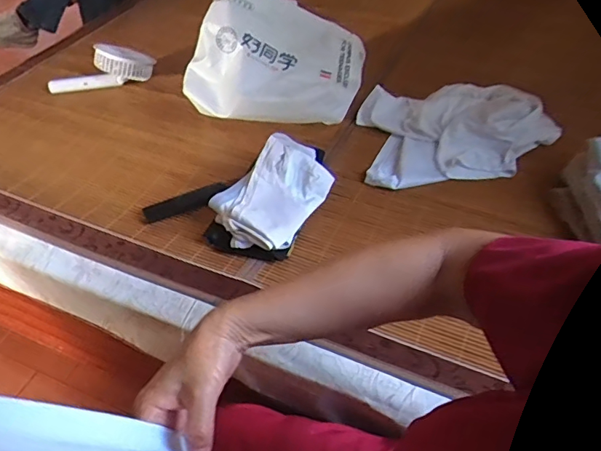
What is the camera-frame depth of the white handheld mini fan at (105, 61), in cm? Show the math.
Opposite edges: (48, 81), (153, 67)
Physical span parallel to the image plane ≈ 24.8 cm
Span in pixels = √((153 − 48)² + (81 − 67)²) = 106 px
Focal length ≈ 500 px
Distance = focal length × physical span ÷ span in pixels = 500 × 24.8 ÷ 106 = 117.0 cm
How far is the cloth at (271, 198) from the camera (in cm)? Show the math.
Opposite edges: (315, 151), (230, 243)
Physical span parallel to the image plane ≈ 20.6 cm
Span in pixels = √((315 − 230)² + (243 − 151)²) = 125 px
Distance = focal length × physical span ÷ span in pixels = 500 × 20.6 ÷ 125 = 82.4 cm
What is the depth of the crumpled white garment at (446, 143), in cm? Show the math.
Opposite edges: (357, 125), (554, 121)
Physical span parallel to the image plane ≈ 38.0 cm
Span in pixels = √((554 − 357)² + (125 − 121)²) = 197 px
Distance = focal length × physical span ÷ span in pixels = 500 × 38.0 ÷ 197 = 96.4 cm
